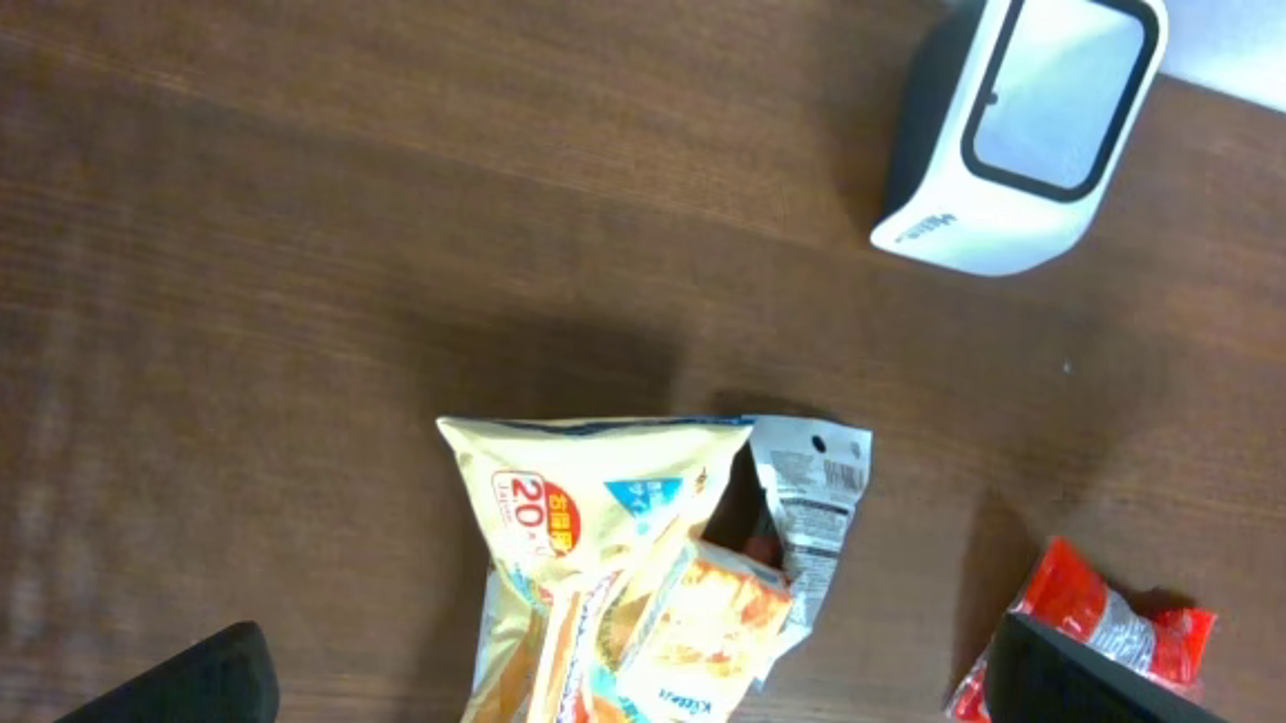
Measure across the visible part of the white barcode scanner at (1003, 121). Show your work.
Real span: about 10.8 cm
Opposite edges: (905, 97), (1120, 150)
Span in the image = sqrt((1120 - 905)^2 + (150 - 97)^2) = 221 px
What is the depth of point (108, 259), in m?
0.311
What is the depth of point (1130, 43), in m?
0.316
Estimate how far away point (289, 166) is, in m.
0.326
